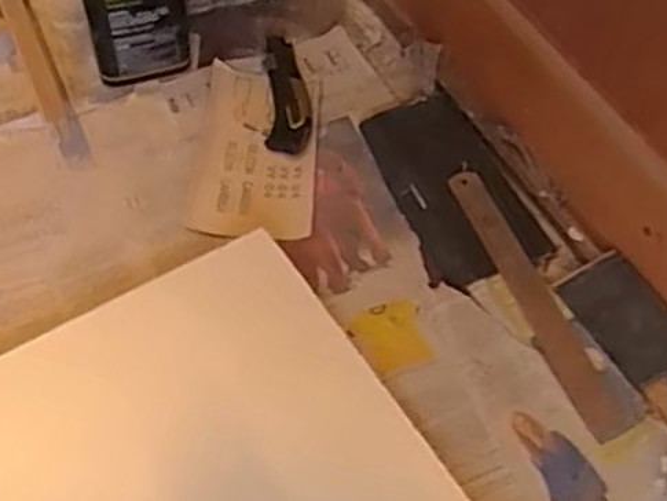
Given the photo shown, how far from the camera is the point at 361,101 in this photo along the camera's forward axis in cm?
78.1

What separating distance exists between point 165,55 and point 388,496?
17.73 inches

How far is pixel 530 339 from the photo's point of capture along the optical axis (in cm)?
62.8

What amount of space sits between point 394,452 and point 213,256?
20.8 cm

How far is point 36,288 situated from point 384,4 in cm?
44.5

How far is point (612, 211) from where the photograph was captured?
2.109 feet

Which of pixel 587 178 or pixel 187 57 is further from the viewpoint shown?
pixel 187 57

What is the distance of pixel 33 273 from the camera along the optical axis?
65.7cm

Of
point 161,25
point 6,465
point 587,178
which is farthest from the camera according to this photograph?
point 161,25

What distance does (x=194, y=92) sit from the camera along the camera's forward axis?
777 mm

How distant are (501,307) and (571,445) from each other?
113mm

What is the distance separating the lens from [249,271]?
0.65m

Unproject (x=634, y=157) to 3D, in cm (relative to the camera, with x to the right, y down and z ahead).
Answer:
(22.1, -6.8, 62.2)

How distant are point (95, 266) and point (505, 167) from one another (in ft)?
1.15

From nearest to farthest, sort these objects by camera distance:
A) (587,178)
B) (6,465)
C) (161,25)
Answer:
(6,465)
(587,178)
(161,25)

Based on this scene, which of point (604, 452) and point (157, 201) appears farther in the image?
point (157, 201)

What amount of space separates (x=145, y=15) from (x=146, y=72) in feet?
0.19

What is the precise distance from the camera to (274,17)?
847 millimetres

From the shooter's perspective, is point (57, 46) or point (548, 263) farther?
point (57, 46)

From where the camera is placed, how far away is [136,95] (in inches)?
30.67

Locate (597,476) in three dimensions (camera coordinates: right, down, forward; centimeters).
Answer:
(17.8, 15.2, 57.0)

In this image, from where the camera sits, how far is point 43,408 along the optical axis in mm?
581

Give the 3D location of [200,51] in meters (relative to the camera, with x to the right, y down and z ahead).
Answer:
(-0.132, -0.197, 0.829)
